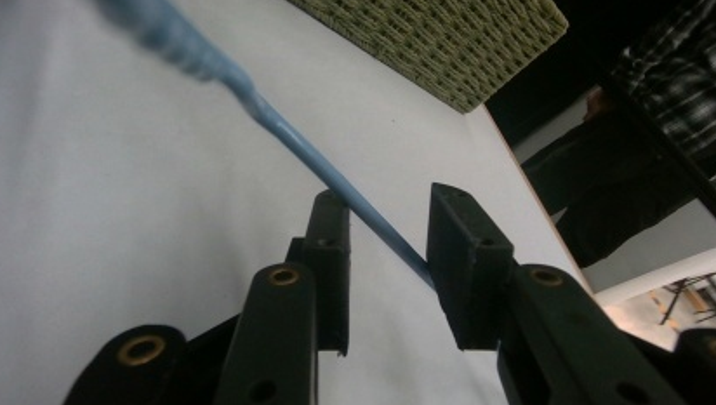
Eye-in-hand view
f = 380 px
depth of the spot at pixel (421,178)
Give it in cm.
approx. 24.6 centimetres
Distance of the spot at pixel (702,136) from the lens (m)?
approx. 0.935 metres
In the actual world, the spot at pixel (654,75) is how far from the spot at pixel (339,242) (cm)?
approx. 124.8 centimetres
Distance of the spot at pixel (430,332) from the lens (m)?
approx. 0.167 metres
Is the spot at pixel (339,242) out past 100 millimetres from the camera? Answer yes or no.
no
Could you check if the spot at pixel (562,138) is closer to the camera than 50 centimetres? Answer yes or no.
no
